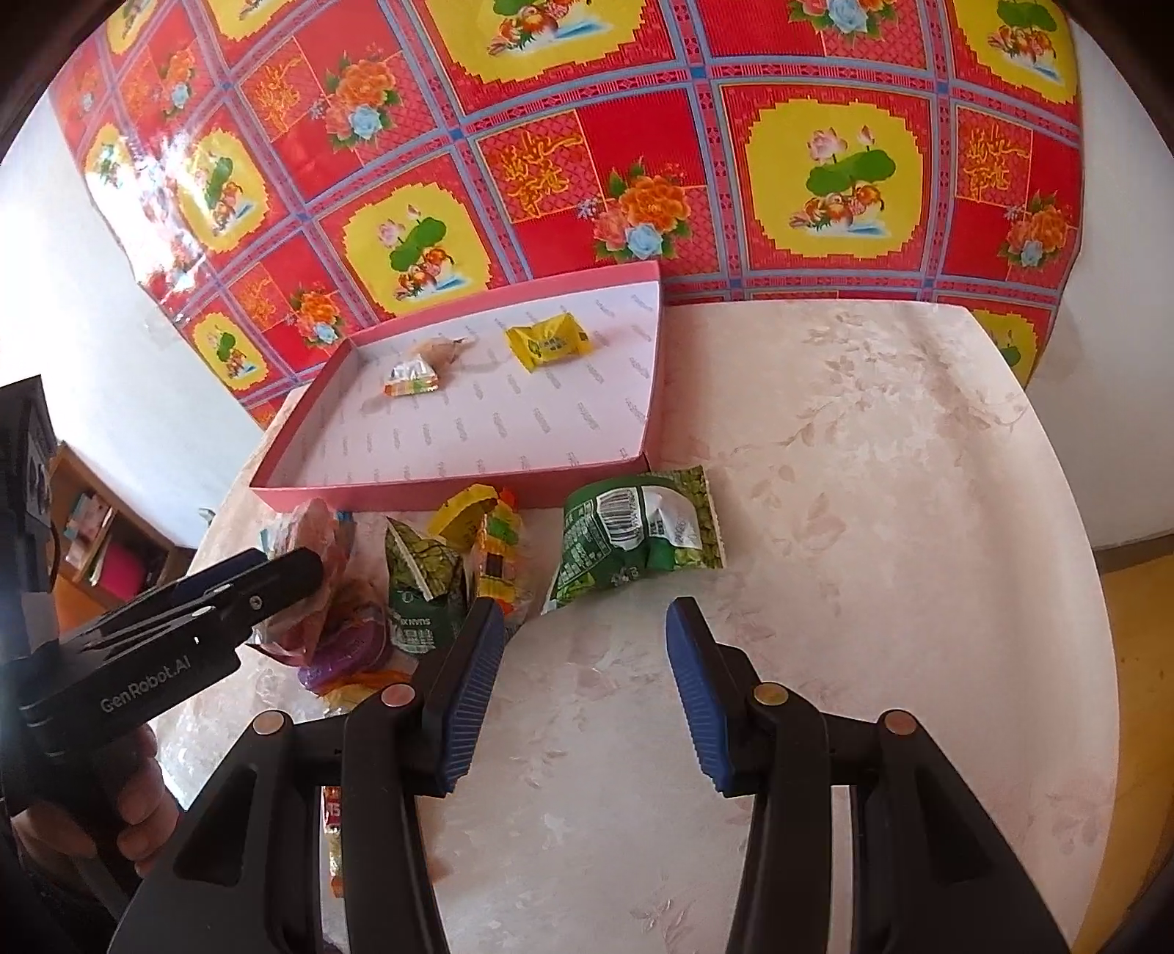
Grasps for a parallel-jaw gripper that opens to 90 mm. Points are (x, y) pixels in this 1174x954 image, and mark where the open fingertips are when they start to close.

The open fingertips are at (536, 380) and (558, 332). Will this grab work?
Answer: Yes

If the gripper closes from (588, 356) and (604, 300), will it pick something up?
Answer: No

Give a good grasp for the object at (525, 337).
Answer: [[506, 375], [598, 329]]

